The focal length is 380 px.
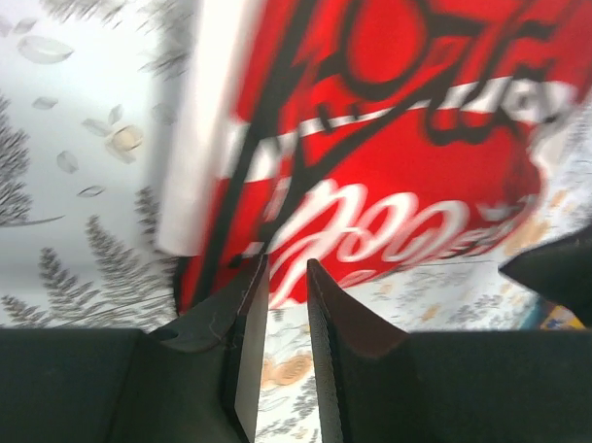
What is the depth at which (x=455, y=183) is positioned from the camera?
19.0cm

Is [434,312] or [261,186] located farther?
[434,312]

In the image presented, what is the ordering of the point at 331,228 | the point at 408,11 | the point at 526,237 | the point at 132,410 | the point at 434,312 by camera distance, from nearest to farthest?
the point at 132,410
the point at 408,11
the point at 331,228
the point at 434,312
the point at 526,237

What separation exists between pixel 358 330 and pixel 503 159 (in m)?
0.166

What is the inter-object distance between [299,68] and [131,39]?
54mm

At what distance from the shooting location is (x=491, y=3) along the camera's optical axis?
15.3cm

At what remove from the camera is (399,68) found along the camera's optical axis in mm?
147

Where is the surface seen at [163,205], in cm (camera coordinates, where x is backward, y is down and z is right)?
(-13.7, -0.6, -4.8)

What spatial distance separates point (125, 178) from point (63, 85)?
0.034 meters

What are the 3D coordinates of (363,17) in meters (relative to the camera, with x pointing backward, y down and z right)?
(-0.131, -0.071, 0.023)

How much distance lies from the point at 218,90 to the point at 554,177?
335 mm

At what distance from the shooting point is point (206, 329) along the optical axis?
0.254 feet

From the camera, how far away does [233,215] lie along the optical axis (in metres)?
0.141

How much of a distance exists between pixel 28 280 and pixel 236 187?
0.077 metres

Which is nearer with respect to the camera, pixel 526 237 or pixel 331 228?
pixel 331 228

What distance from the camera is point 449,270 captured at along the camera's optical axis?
30.9 cm

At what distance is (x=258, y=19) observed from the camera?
0.386ft

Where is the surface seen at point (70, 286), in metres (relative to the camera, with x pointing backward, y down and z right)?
(-0.135, 0.023, -0.082)

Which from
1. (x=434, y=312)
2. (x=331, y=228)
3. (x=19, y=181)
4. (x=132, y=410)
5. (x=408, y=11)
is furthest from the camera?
(x=434, y=312)

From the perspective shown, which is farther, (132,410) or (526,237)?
(526,237)

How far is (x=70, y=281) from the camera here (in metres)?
0.135

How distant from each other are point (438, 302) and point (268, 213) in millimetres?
234

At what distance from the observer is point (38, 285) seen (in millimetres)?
128
